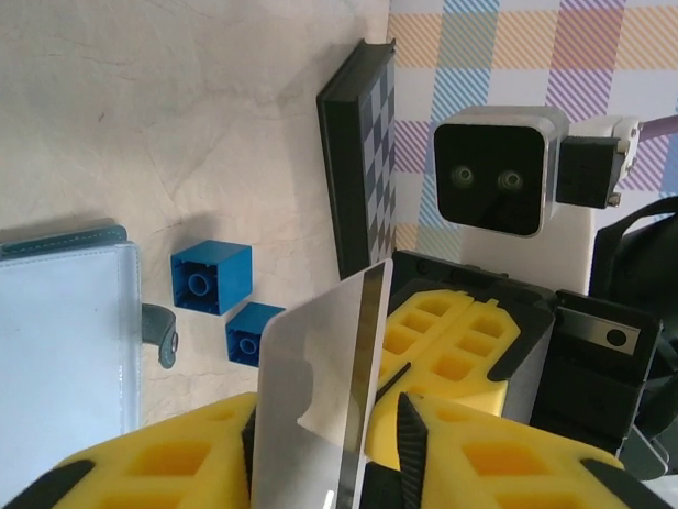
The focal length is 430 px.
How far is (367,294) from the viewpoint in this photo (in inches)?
3.78

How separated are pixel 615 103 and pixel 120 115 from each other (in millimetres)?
706

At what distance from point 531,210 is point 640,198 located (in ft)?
2.06

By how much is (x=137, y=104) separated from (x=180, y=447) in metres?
0.18

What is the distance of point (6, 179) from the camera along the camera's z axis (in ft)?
0.49

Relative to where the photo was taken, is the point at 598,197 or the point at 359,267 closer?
the point at 598,197

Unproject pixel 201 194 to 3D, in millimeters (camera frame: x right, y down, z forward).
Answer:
(-84, -37, 262)

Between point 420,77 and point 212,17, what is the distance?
1.799 ft

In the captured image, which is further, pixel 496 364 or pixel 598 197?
pixel 598 197

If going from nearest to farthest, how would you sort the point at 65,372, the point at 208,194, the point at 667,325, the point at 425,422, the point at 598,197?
the point at 425,422, the point at 598,197, the point at 65,372, the point at 667,325, the point at 208,194

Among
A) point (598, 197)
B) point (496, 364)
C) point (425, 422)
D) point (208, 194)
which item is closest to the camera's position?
point (425, 422)

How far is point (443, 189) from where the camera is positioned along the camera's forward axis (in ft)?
0.56

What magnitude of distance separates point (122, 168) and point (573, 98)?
685 millimetres

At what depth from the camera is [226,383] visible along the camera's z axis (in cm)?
32.5

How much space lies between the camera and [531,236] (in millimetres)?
158

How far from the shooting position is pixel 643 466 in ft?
0.72

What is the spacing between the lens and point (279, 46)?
1.096ft

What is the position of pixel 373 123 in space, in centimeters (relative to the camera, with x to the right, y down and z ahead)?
(3.8, -14.7, 48.3)

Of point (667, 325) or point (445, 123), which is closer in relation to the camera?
point (445, 123)

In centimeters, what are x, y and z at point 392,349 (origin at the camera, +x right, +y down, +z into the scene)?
(1.7, 2.9, 13.5)

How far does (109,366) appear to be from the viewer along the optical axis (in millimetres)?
186

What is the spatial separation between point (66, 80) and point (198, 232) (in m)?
0.12

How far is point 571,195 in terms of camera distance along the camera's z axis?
0.15 m
